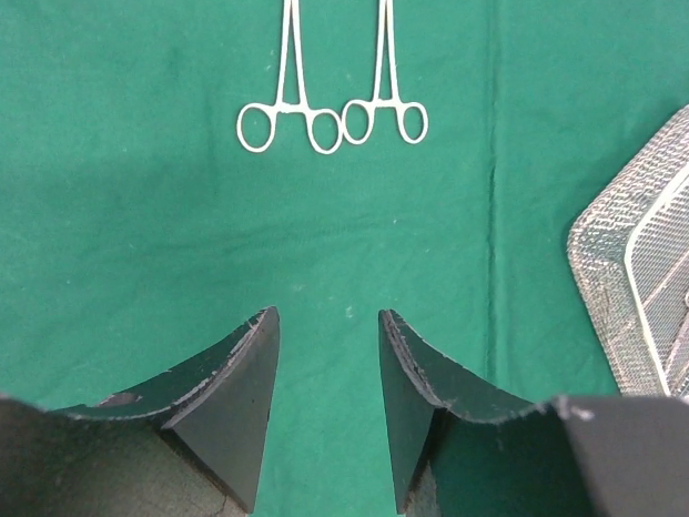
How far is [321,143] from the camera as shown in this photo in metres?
0.290

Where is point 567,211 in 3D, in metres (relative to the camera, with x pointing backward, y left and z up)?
(-0.412, -0.212, 0.045)

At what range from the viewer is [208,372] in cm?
8.9

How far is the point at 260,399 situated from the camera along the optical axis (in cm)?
11.7

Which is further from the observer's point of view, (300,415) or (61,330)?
(300,415)

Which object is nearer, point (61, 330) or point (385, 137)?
point (61, 330)

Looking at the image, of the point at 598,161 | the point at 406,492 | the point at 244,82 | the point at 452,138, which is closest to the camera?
the point at 406,492

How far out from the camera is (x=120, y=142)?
237 millimetres

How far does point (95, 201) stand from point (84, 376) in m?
0.101

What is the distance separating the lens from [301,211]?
0.292 m

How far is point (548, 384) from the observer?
0.443 metres

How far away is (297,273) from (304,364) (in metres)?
0.067

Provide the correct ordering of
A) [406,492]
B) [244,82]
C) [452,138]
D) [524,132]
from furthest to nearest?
1. [524,132]
2. [452,138]
3. [244,82]
4. [406,492]

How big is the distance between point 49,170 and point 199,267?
0.092 meters

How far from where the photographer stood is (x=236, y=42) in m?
0.256

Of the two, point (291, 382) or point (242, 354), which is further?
point (291, 382)

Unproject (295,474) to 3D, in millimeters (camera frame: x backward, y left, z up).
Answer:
(-323, 37, -162)

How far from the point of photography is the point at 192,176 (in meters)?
0.257

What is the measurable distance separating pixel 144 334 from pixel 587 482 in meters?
0.268

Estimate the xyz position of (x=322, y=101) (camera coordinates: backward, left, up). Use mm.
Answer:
(-285, 14, 102)

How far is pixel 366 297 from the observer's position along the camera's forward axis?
326 millimetres

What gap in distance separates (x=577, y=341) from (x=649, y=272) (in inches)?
5.08

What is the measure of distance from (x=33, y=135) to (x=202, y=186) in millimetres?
85
